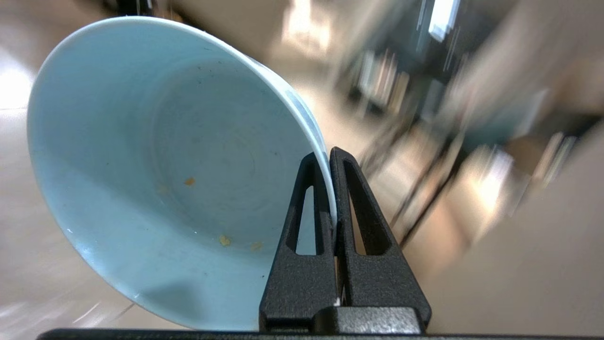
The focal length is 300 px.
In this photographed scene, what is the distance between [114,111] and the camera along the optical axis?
0.14m

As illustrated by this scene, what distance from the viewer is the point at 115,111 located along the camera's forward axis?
0.14m

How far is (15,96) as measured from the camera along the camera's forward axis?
2.829 ft

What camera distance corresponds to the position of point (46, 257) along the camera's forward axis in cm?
58.5

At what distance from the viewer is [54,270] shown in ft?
1.89

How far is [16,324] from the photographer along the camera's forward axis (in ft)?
1.60

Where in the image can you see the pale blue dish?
(160, 179)

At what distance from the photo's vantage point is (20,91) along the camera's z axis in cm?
89.1
